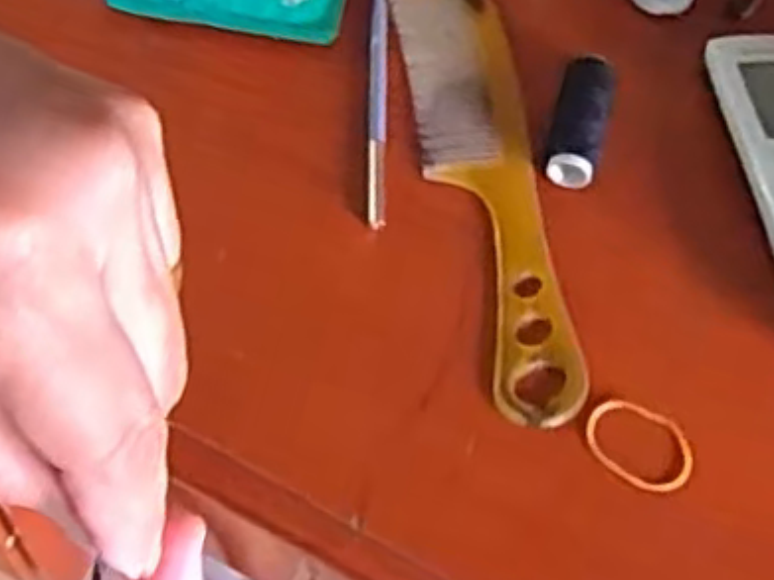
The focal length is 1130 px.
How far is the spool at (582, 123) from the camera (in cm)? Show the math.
Edge pixels: (596, 56), (563, 189)
Actual span ~ 5.7 cm
Span in pixels = sqrt((596 - 563)**2 + (189 - 56)**2) = 137 px
Depth = focal length * actual span / span in pixels = 1130 * 5.7 / 137 = 47.0 cm
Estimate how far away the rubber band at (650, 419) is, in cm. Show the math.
Edge pixels: (585, 421), (693, 474)
Actual span ~ 4.3 cm
Span in pixels = sqrt((693 - 585)**2 + (474 - 421)**2) = 120 px
Depth = focal length * actual span / span in pixels = 1130 * 4.3 / 120 = 40.5 cm
